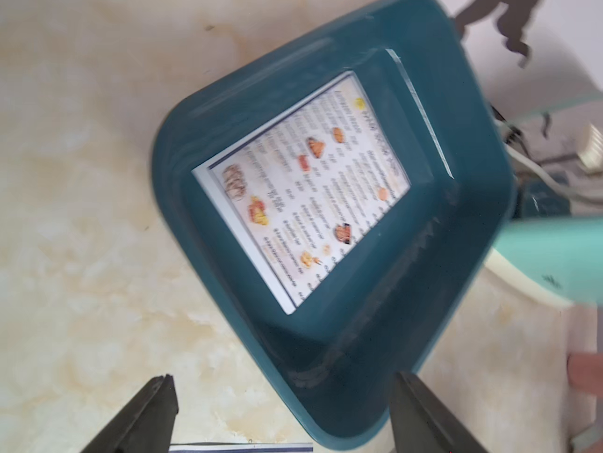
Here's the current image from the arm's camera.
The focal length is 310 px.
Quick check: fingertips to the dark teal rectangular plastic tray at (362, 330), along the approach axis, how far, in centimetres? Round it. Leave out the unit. 16
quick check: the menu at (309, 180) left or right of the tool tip right
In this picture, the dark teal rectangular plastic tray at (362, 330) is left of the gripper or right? right
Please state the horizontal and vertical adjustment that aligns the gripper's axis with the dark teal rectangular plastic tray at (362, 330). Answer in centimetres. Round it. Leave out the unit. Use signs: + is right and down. [8, 14]
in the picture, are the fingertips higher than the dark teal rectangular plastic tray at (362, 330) no
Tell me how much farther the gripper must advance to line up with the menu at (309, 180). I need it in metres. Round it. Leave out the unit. 0.22
